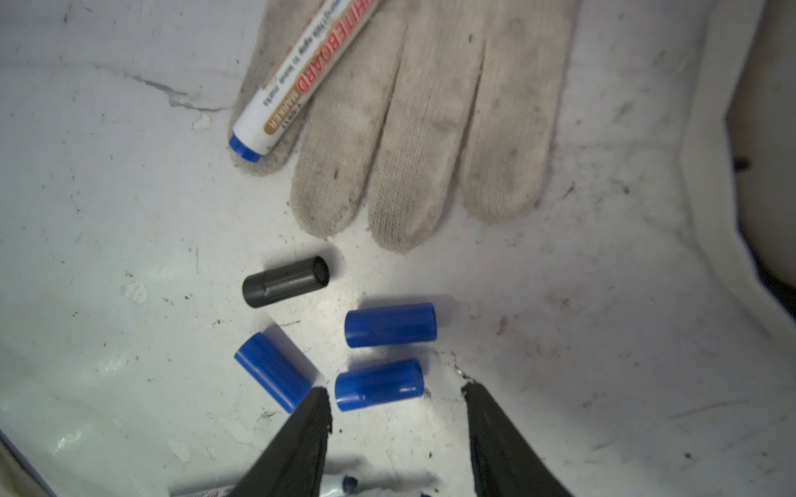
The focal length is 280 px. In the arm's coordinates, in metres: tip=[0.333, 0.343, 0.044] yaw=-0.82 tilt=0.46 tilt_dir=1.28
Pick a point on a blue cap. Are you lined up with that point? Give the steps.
Blue cap: at (378, 384)
Where the gripper would land: (398, 378)
Offset right in the picture ≈ -0.008 m
Offset up in the picture ≈ -0.002 m
Picture right, in the arm's axes = (cos(yaw), sin(yaw)) = (cos(-0.82), sin(-0.82)) = (0.682, -0.731)
Picture up, in the arm's axes = (-sin(yaw), cos(yaw)) = (0.731, 0.682)
Move = offset right × picture right + offset up × picture up = -0.008 × (0.682, -0.731) + (-0.002) × (0.731, 0.682) = (-0.007, 0.004) m
Target = tip + move = (0.333, 0.343) + (-0.007, 0.004) = (0.326, 0.347) m
Distance to move = √((-0.007)² + 0.004²) = 0.008 m
Lined up (within 0.02 m)? 0.008 < 0.02, so yes
